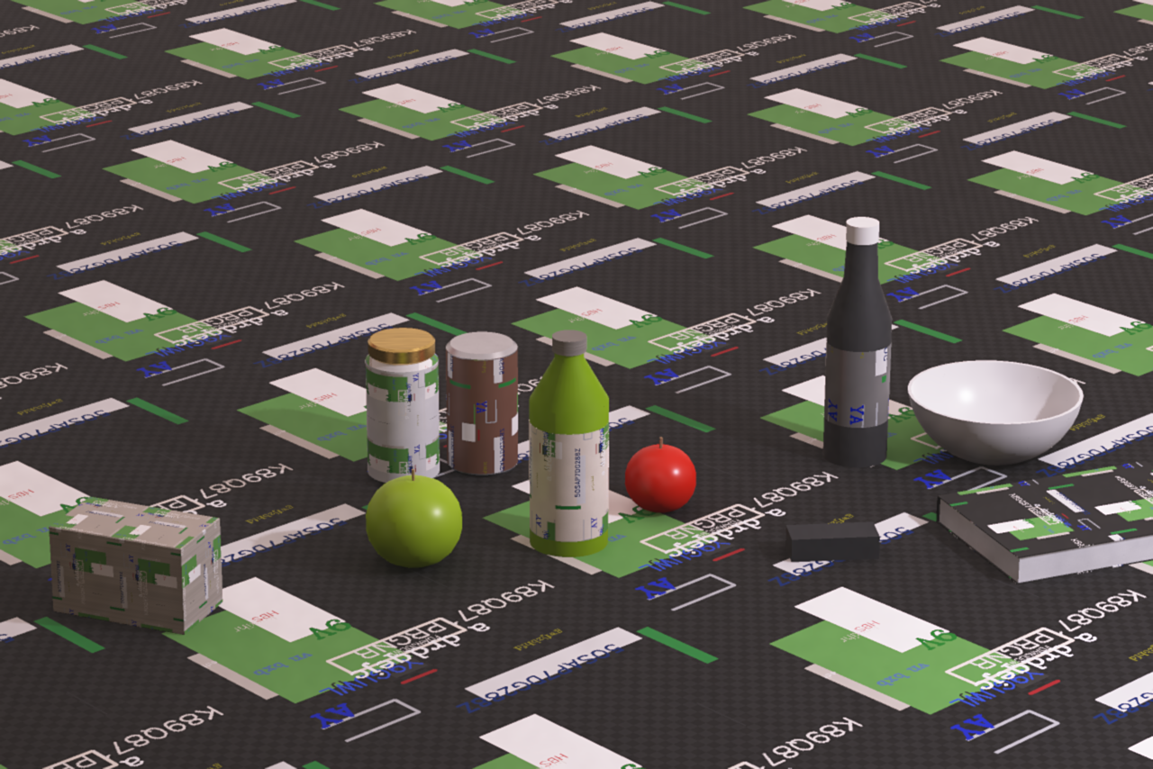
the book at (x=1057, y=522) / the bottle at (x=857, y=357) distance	0.26 m
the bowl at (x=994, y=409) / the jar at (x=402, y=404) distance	0.58 m
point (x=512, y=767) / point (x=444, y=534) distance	0.36 m
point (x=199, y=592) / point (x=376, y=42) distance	1.80 m
